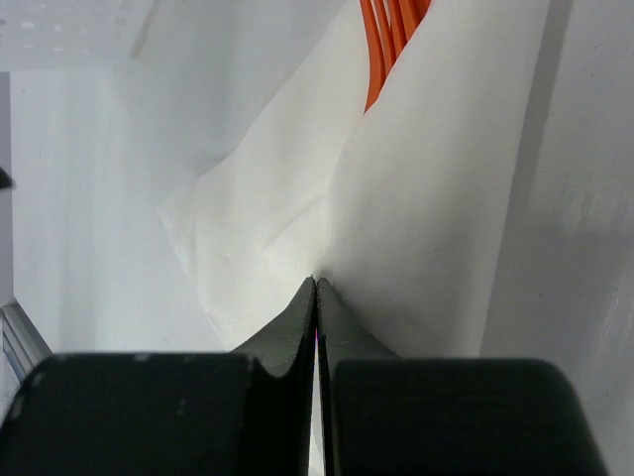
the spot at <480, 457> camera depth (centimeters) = 3.0
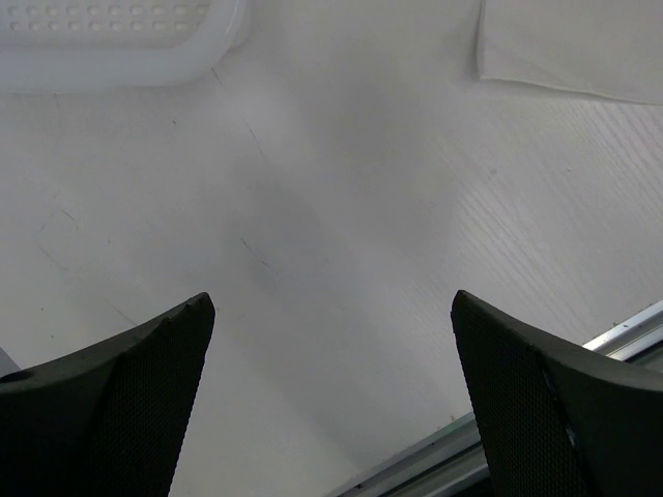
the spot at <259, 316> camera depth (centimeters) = 30.2
